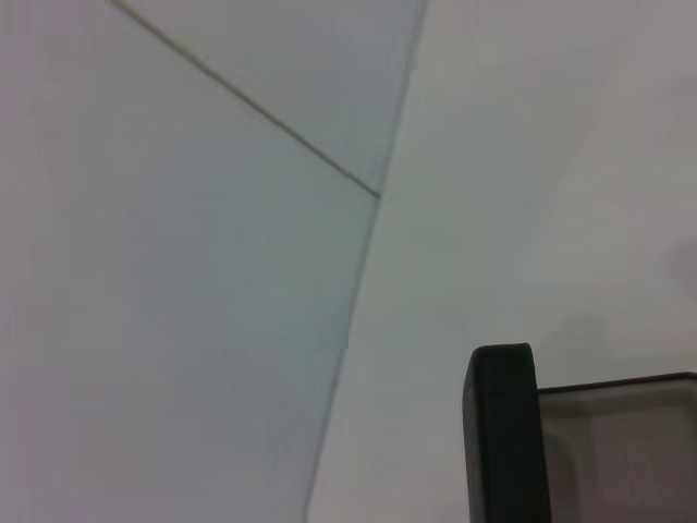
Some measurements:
A string stretched from pixel (64, 276) to pixel (418, 284) would measure 189 millimeters.
The distance from the camera to pixel (284, 228) minus the distance to pixel (46, 278) comes out to 93 millimeters.
Looking through the camera, pixel (132, 58) is about 335 millimeters away.
Measured from the camera, pixel (64, 276) is 295 millimeters away.
When pixel (110, 43) and pixel (418, 284) are compared by camera distance, the farther is pixel (418, 284).
The distance from the camera to pixel (151, 437) is 310 millimeters.
